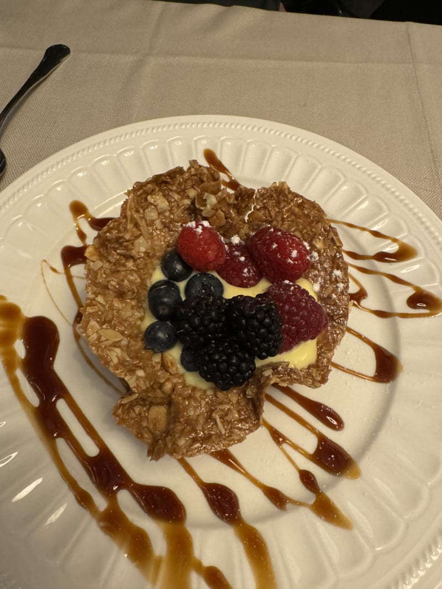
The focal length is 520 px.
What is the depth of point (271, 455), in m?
0.218
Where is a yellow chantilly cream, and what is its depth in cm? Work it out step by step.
Location: (230, 291)
Edge pixels: (145, 316), (316, 340)
Apparent size = sqrt((316 - 145)^2 + (340 - 316)^2) = 173 px
Actual size ≈ 7.3 cm
Depth = focal length * actual size / apparent size = 520 * 7.3 / 173 = 21.9 cm
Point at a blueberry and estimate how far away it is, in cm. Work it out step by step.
Location: (164, 299)
Edge pixels: (162, 319), (166, 280)
Apparent size = sqrt((166 - 162)^2 + (319 - 280)^2) = 39 px
Actual size ≈ 1.6 cm
Depth = focal length * actual size / apparent size = 520 * 1.6 / 39 = 21.3 cm
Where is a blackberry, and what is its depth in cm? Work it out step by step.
Location: (256, 324)
Edge pixels: (239, 295), (273, 355)
Apparent size = sqrt((273 - 239)^2 + (355 - 295)^2) = 69 px
Actual size ≈ 2.6 cm
Depth = focal length * actual size / apparent size = 520 * 2.6 / 69 = 19.6 cm
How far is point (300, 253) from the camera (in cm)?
21.8
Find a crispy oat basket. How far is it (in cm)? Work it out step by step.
Location: (130, 283)
Edge pixels: (153, 457), (231, 191)
Apparent size = sqrt((231 - 153)^2 + (457 - 191)^2) = 277 px
Actual size ≈ 11.8 cm
Depth = focal length * actual size / apparent size = 520 * 11.8 / 277 = 22.2 cm
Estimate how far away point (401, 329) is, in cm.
24.5
